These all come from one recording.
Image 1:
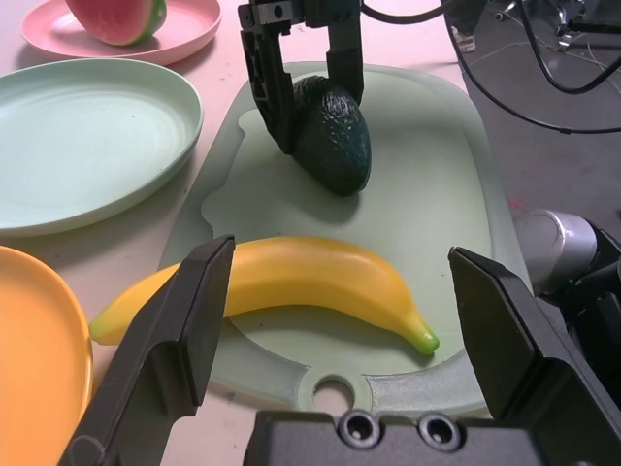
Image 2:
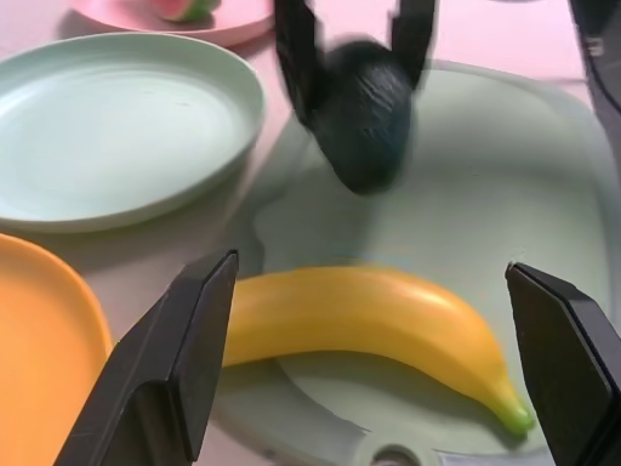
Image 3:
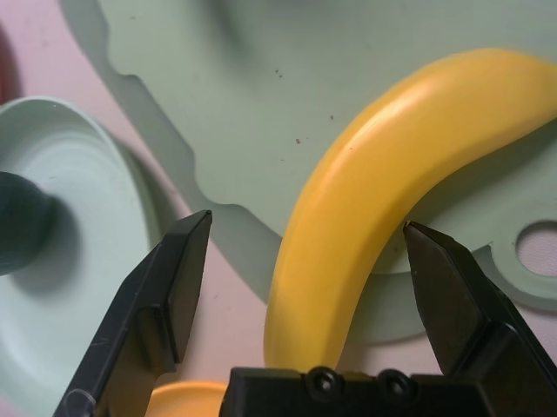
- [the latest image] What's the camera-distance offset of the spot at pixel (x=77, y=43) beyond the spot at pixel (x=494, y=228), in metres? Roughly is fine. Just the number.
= 0.11
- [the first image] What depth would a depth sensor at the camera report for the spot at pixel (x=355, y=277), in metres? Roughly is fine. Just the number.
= 0.18
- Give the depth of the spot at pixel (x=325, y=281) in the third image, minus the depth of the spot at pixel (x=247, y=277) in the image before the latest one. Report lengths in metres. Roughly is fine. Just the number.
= -0.12
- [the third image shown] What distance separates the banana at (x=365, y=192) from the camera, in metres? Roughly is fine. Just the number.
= 0.11
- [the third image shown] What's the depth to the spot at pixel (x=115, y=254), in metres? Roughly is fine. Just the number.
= 0.20
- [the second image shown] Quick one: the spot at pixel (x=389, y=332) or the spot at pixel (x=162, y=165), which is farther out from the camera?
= spot at pixel (x=162, y=165)
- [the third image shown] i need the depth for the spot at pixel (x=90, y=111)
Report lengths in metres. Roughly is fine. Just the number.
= 0.22
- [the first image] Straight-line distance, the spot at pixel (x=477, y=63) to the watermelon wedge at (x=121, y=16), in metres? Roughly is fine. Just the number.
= 2.26
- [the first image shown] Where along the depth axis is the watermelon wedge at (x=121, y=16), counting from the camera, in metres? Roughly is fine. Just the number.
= 0.34
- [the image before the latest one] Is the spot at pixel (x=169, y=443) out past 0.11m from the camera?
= No
